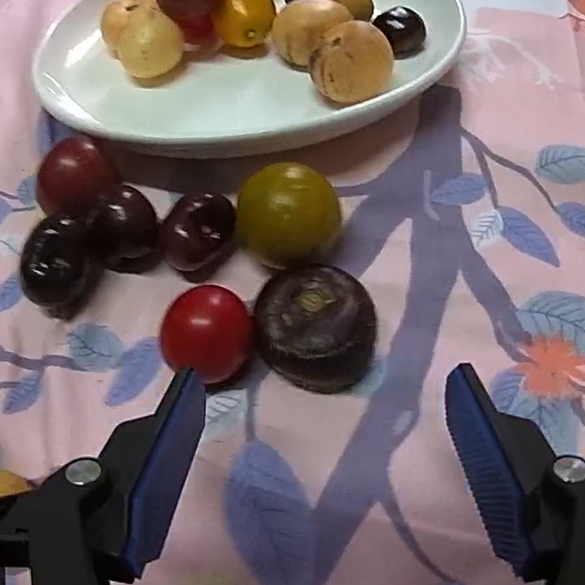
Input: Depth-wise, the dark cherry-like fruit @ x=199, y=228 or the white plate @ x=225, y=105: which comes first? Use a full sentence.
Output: Between the dark cherry-like fruit @ x=199, y=228 and the white plate @ x=225, y=105, the one that comes first in depth is the dark cherry-like fruit.
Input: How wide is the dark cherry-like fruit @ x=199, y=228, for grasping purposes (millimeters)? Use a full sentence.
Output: The span of the dark cherry-like fruit @ x=199, y=228 from edge to edge is 28 mm.
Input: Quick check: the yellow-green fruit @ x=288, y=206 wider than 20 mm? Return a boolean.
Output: true
